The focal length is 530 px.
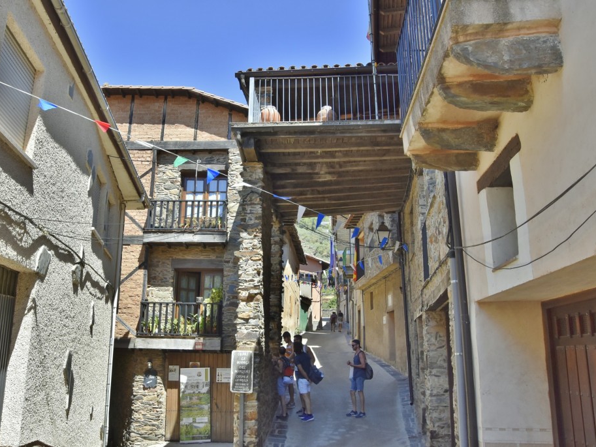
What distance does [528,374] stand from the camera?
4990 millimetres

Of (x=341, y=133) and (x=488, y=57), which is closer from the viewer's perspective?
(x=488, y=57)

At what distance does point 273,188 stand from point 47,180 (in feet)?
15.9

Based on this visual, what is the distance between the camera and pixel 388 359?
16063 mm

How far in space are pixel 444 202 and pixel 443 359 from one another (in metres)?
2.55

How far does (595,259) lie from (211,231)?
11645 millimetres

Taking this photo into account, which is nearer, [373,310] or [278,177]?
[278,177]

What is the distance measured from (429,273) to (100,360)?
18.8 ft

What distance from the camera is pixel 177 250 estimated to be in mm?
14307

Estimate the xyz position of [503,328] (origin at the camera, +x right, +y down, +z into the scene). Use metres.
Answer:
(1.96, 1.00, 5.10)

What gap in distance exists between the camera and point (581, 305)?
4292 millimetres

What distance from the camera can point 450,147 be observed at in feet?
15.2

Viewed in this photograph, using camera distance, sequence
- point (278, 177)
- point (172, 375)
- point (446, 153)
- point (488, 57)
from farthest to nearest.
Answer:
point (172, 375), point (278, 177), point (446, 153), point (488, 57)

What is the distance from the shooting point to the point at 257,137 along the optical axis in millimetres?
8623

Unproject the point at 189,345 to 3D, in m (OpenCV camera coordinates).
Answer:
(-2.68, 3.02, 13.14)

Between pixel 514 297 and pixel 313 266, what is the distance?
3190 cm

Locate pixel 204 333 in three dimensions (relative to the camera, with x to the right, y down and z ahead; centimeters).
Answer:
(-232, 274, 1321)

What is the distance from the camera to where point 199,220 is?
14278mm

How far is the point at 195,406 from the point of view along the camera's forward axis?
13.5 m

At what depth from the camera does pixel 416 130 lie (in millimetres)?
4596

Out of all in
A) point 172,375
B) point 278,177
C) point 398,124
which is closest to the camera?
point 398,124

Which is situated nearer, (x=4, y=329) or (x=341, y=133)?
(x=4, y=329)

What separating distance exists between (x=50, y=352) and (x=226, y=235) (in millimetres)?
7633
